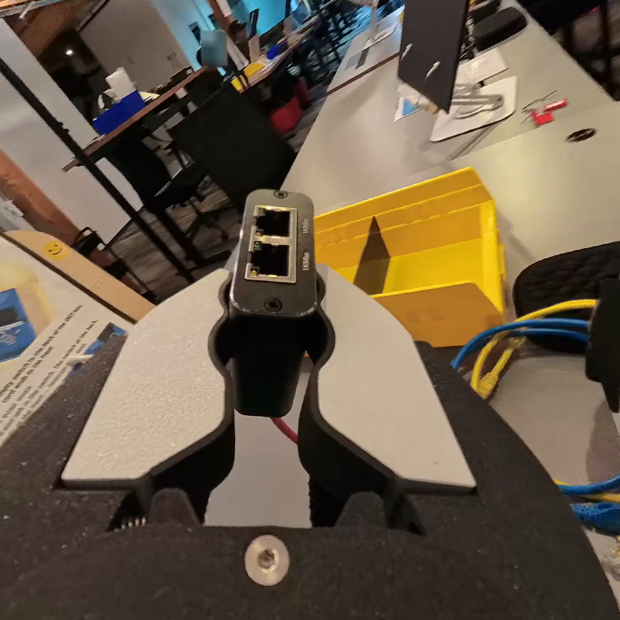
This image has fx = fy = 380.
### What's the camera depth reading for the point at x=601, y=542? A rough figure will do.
27 centimetres

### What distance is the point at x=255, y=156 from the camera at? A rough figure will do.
155 centimetres

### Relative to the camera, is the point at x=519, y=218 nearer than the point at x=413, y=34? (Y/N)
Y

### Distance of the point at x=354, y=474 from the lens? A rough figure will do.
7 centimetres

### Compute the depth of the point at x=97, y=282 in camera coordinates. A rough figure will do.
43 centimetres

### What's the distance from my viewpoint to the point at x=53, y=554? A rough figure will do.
5 centimetres

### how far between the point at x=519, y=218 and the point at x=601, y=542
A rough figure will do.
39 centimetres

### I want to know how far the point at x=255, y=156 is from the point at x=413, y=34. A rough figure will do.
83 centimetres

